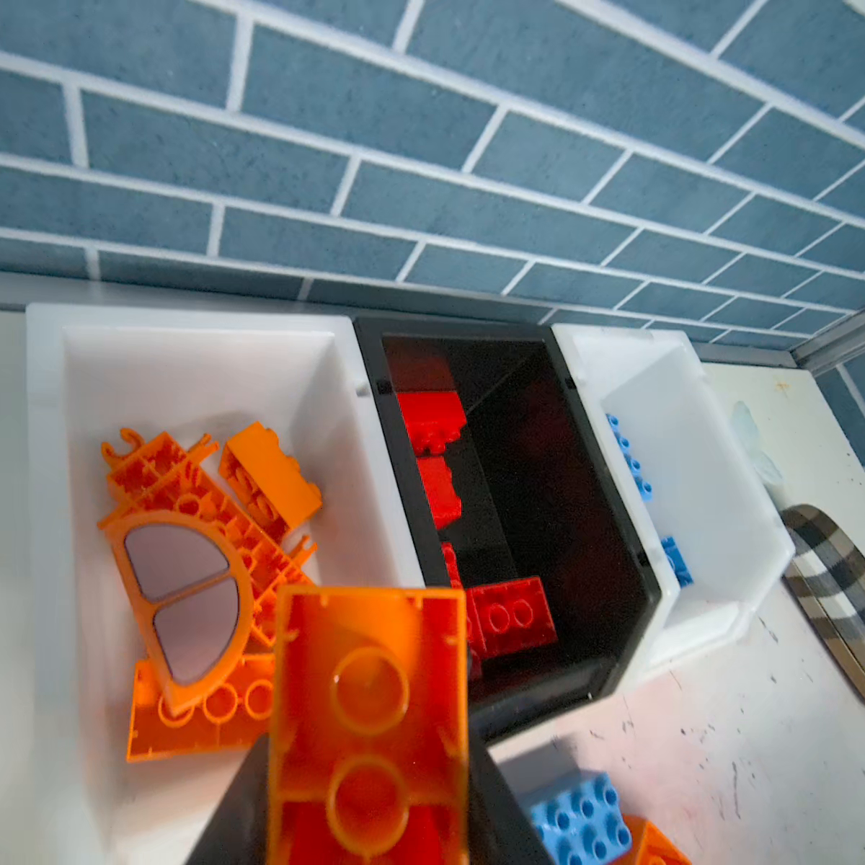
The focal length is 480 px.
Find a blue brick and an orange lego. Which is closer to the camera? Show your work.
Blue brick: pixel (311, 88), depth: about 21.2 cm
Orange lego: pixel (368, 725), depth: about 7.6 cm
Comparison: 7.6 < 21.2
Answer: orange lego
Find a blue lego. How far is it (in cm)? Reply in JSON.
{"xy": [575, 809], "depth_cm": 23.1}
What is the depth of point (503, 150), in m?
0.258
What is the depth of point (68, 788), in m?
0.121
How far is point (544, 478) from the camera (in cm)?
26.6
